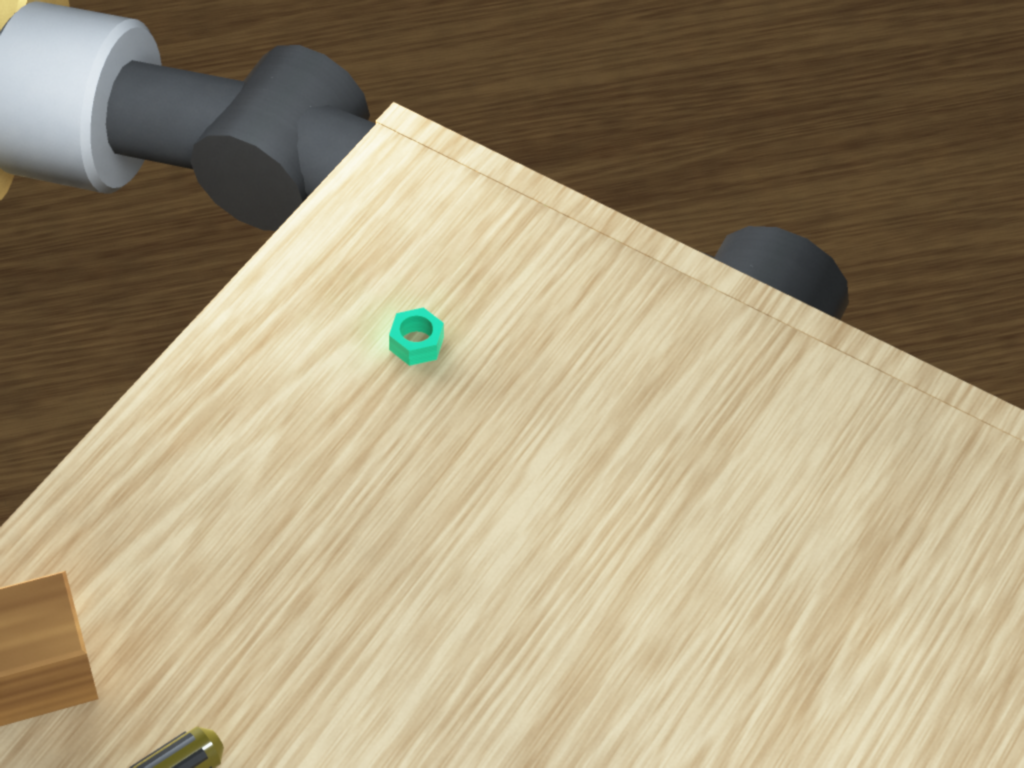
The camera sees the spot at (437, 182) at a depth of 605 mm.
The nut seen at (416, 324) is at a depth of 571 mm.
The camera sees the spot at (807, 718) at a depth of 509 mm.
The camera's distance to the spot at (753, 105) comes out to 2734 mm.
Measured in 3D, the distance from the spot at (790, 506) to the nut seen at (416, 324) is 109 mm.
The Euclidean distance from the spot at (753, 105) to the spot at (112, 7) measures 831 mm.
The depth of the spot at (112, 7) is 2807 mm.
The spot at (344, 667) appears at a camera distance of 513 mm.
